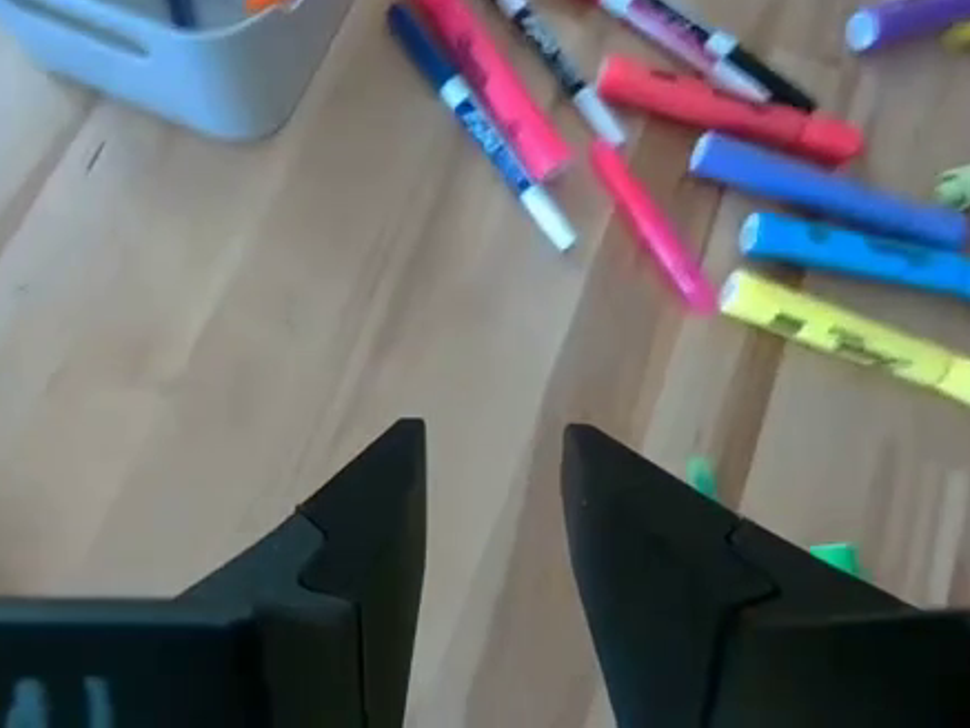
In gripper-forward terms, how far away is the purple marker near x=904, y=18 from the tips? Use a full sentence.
Ignoring sideways offset, the purple marker near x=904, y=18 is ahead of the fingertips along the approach axis by 27.1 cm.
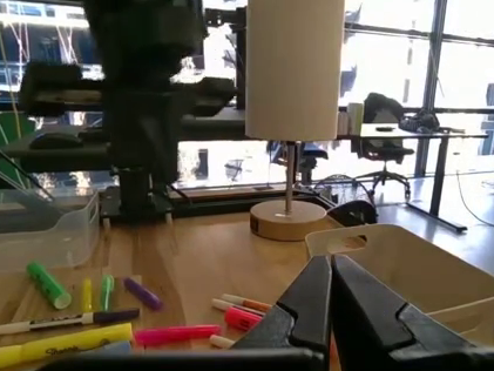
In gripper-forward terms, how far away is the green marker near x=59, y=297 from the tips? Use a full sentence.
Ignoring sideways offset, the green marker near x=59, y=297 is ahead of the fingertips along the approach axis by 27.0 cm.
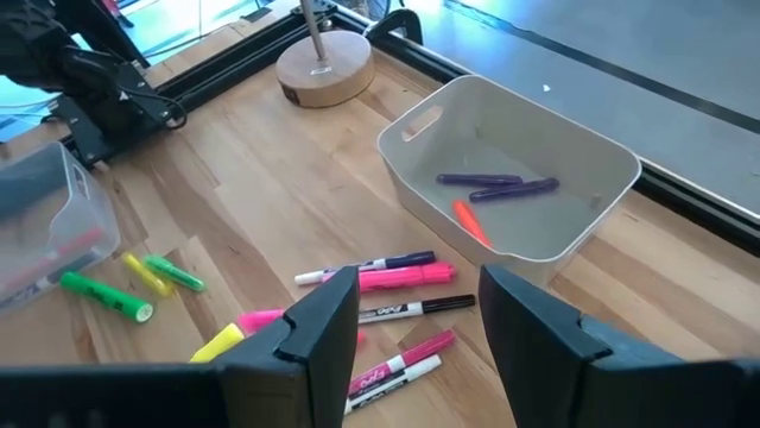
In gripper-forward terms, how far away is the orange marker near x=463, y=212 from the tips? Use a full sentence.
Ignoring sideways offset, the orange marker near x=463, y=212 is ahead of the fingertips along the approach axis by 26.6 cm.
